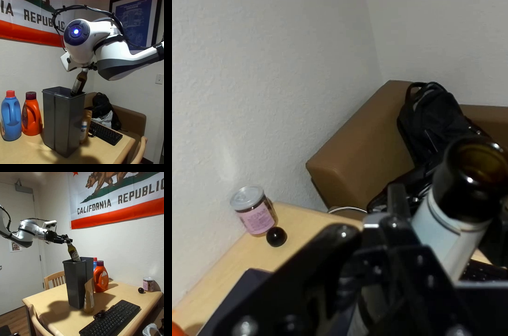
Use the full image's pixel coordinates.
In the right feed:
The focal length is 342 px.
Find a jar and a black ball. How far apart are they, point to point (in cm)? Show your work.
Jar: at (259, 217), depth: about 87.2 cm
Black ball: at (276, 236), depth: about 86.1 cm
Difference across the image: about 6.7 cm
Depth difference = 87.2 - 86.1 = 1.1 cm
Total distance = sqrt(difference across the image^2 + depth difference^2) = sqrt(6.7^2 + 1.1^2) = 6.8 cm
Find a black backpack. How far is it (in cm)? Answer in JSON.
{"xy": [431, 116], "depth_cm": 113.3}
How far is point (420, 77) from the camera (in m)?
1.40
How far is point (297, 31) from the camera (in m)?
1.01
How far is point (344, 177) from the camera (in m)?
0.98
